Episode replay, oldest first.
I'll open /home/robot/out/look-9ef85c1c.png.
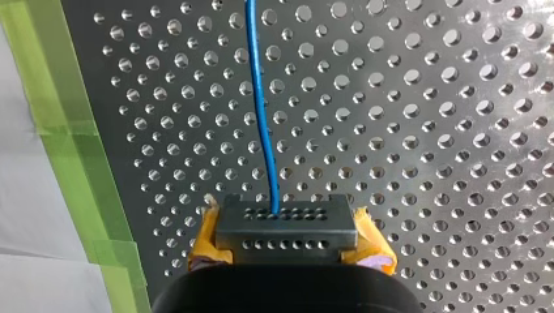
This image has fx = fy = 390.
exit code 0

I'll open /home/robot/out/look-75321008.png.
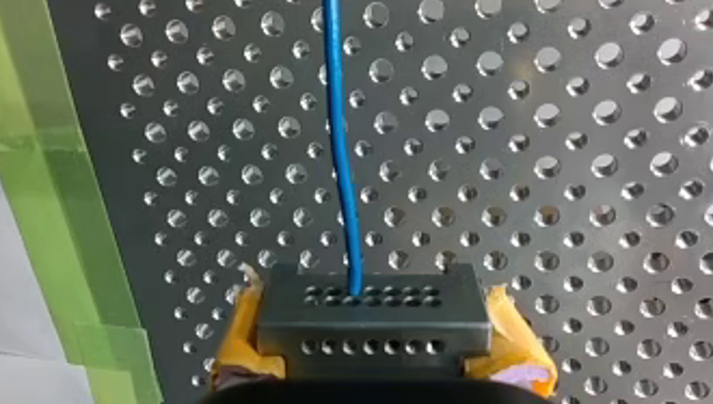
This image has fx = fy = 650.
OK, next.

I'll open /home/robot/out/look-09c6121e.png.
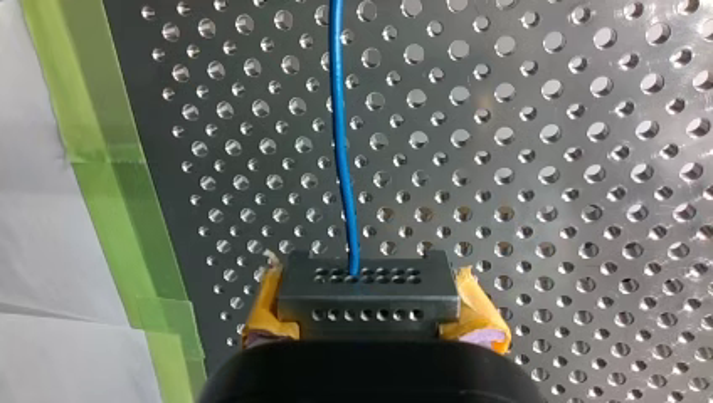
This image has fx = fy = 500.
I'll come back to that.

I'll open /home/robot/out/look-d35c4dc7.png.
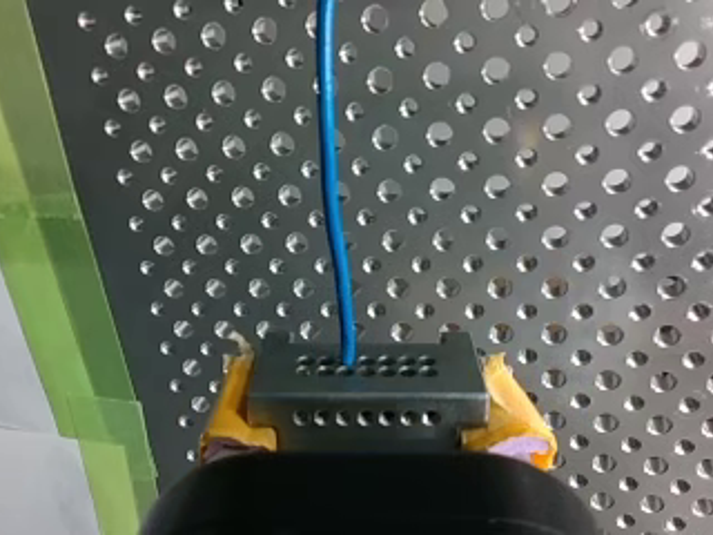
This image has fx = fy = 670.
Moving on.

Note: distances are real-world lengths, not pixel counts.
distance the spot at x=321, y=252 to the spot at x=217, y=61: 8.2 centimetres
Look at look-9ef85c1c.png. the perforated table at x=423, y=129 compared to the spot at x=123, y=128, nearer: the perforated table at x=423, y=129
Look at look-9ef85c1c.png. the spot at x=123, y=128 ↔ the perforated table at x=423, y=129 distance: 20.2 centimetres
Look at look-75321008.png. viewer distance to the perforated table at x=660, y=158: 23.8 centimetres
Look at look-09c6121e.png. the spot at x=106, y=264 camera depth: 32.8 centimetres
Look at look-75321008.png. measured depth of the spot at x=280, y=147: 26.7 centimetres
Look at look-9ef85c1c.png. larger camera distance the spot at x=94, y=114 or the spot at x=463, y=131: the spot at x=94, y=114
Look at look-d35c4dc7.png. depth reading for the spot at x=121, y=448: 34.1 centimetres
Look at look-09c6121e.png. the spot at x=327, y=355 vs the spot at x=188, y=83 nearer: the spot at x=327, y=355
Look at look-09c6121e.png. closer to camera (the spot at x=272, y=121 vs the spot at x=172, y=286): the spot at x=272, y=121
